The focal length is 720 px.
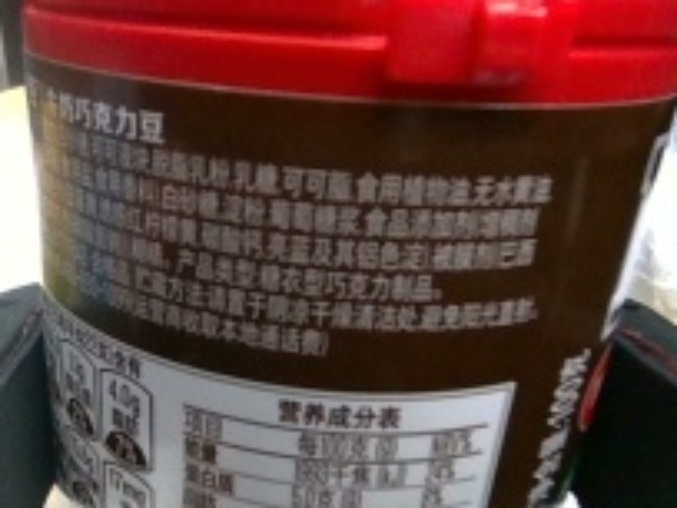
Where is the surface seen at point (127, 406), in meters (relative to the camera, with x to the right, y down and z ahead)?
(-0.020, 0.014, 0.066)

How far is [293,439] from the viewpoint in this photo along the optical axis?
62 mm

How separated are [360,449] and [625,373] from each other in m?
0.038

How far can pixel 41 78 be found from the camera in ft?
0.206

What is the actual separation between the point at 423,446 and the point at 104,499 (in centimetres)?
3.4

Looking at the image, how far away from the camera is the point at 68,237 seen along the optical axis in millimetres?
65

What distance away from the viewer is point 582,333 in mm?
68

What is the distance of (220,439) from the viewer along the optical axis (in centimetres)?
6.3

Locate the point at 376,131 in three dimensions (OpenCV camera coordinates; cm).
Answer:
(0.3, -0.9, 5.3)

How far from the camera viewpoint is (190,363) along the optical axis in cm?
6.1

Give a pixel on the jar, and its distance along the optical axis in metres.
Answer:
(326,224), 0.056 metres

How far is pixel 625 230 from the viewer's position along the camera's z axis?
6.7 centimetres

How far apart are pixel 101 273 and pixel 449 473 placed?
36 millimetres

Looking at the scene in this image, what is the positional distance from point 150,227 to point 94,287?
0.010 metres

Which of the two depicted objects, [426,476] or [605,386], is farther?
[605,386]

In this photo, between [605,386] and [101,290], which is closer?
[101,290]

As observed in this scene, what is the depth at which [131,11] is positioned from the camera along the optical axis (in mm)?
54
